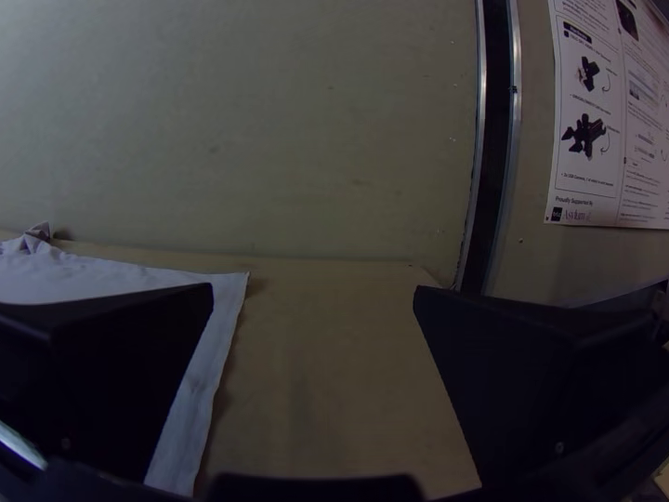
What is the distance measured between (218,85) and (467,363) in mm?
555

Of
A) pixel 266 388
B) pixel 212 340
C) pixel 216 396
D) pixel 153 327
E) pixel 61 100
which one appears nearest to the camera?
pixel 153 327

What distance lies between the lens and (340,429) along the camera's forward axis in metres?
0.223

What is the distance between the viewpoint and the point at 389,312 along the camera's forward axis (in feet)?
1.339

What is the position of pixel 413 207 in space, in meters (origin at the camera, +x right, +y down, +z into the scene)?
(0.147, -0.078, 0.582)

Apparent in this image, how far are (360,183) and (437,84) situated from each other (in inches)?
9.55

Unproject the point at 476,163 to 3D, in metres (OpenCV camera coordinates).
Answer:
(0.280, -0.164, 0.566)

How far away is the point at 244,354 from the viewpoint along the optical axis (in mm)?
300

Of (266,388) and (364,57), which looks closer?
(266,388)

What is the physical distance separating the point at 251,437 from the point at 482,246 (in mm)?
577

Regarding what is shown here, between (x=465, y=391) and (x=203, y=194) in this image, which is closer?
(x=465, y=391)

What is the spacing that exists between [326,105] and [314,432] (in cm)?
48.3

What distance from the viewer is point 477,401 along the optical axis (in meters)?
0.071

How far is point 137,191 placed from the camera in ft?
1.663

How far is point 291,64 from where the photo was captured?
475mm

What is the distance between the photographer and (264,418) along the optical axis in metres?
0.226

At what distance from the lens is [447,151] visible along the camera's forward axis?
0.557 m
